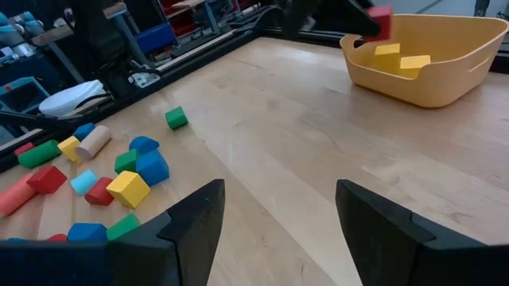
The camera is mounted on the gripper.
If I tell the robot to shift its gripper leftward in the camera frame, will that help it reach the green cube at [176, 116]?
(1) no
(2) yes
(2)
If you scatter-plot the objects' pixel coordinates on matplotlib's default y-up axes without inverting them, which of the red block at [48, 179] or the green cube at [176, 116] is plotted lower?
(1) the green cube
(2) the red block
(1)
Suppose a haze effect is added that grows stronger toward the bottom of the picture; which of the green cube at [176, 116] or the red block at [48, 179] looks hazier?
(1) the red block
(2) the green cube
(1)
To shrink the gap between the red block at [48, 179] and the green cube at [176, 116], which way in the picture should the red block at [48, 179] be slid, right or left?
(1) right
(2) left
(1)
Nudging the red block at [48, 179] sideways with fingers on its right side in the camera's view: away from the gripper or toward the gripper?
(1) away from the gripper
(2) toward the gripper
(1)
